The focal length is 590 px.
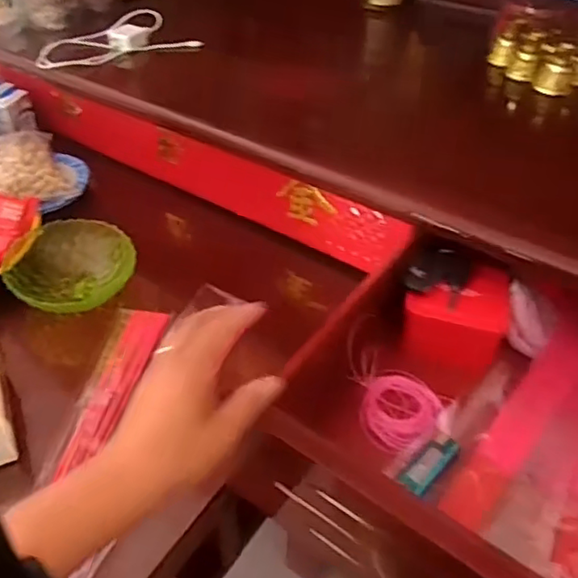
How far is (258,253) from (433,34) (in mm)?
499

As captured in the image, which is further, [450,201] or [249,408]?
[450,201]

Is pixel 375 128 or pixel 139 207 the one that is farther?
pixel 375 128

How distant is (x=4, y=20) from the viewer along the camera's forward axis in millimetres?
913

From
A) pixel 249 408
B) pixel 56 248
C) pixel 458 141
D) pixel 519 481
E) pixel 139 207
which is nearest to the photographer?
pixel 249 408

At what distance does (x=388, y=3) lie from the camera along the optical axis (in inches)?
38.98

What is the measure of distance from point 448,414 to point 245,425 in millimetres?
272

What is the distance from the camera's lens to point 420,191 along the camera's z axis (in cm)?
118.2

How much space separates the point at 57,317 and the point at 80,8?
57.3 cm

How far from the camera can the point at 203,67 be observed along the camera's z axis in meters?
1.301

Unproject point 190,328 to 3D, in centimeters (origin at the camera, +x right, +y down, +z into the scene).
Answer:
(-6.8, 2.7, 40.6)

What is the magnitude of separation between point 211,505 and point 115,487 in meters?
0.248

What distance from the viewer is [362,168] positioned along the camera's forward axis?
1.232 meters

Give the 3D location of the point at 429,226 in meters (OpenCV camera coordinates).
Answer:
(0.145, -0.067, 0.631)

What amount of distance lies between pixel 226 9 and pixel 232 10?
0.49 inches

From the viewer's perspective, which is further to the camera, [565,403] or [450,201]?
[450,201]

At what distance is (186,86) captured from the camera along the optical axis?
1307 mm

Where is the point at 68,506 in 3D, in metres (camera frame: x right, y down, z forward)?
(-0.123, 0.121, 0.329)

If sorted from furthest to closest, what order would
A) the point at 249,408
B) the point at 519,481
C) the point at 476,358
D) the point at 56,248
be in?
the point at 56,248
the point at 476,358
the point at 519,481
the point at 249,408

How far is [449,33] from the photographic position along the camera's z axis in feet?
3.358

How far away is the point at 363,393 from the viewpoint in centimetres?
59.6

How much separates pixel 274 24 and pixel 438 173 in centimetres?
49.9

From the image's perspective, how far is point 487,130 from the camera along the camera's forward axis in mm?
1063
